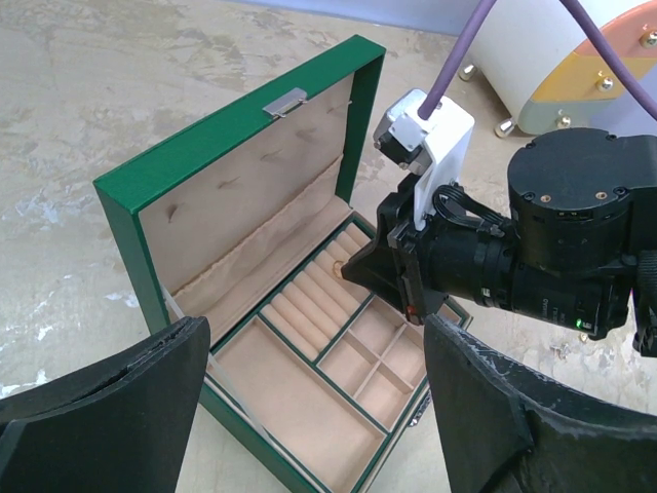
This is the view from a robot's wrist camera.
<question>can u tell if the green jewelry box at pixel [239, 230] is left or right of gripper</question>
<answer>left</answer>
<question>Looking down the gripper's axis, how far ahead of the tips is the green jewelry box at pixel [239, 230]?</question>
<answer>15.3 centimeters</answer>
